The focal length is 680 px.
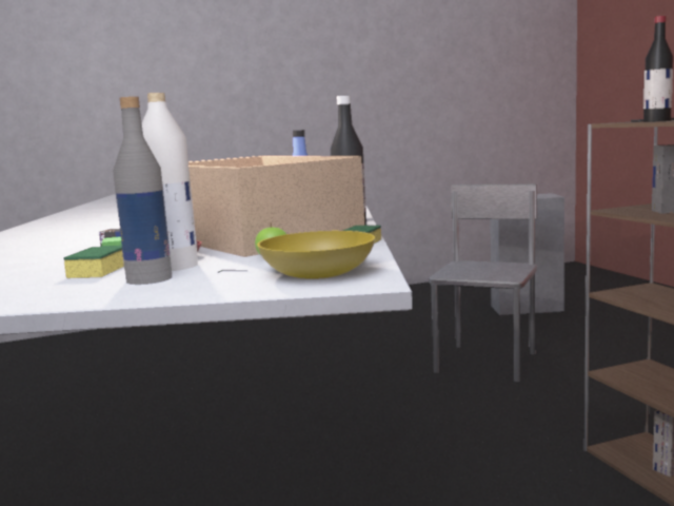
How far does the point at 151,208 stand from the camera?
3.608 feet

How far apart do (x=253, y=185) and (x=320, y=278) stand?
0.997ft

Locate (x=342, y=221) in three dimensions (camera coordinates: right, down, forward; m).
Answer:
(0.012, -0.066, 1.436)

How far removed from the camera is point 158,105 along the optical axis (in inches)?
46.69

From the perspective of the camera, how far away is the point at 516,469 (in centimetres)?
229.6

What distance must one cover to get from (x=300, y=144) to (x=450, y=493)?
123.9 cm

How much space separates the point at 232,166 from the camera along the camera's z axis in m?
1.695

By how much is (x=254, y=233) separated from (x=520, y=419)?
1.770 m

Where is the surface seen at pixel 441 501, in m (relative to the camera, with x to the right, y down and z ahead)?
(0.330, 0.782, 2.135)

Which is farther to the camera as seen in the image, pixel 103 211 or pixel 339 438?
pixel 339 438

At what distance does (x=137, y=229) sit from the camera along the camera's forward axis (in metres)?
1.097

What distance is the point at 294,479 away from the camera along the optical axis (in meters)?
2.324

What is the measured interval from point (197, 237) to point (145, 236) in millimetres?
352

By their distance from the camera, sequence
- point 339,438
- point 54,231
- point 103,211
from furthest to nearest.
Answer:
point 339,438 → point 103,211 → point 54,231

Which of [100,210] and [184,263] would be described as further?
[100,210]

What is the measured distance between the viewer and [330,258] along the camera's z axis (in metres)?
1.027

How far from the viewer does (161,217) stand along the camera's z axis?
1118mm

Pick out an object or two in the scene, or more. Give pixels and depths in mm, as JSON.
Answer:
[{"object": "bottle", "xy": [140, 203], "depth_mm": 1091}, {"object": "bowl", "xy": [320, 259], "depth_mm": 1026}, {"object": "sponge", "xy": [94, 261], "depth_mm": 1184}]
